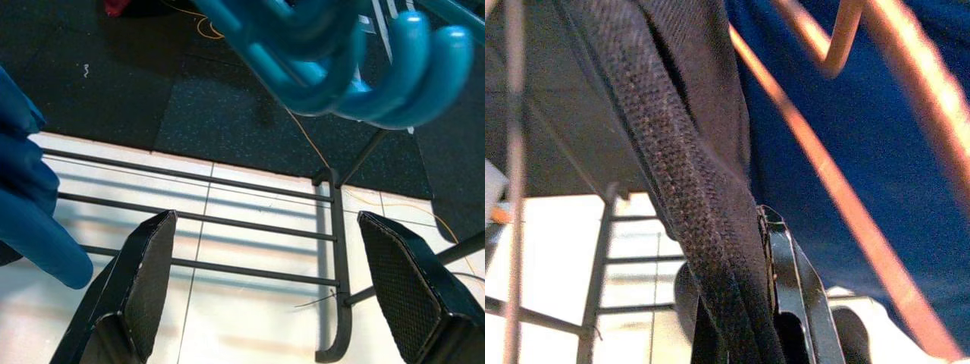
Between point [663, 352] and point [659, 239], the lens is nearest to point [663, 352].
The depth of point [595, 331] is 72.4 centimeters.
Comparing point [589, 341] and point [816, 322], the smaller distance from the camera belongs to point [816, 322].
Measured point to point, point [725, 338] and point [816, 322] are 1.9 centimeters apart.
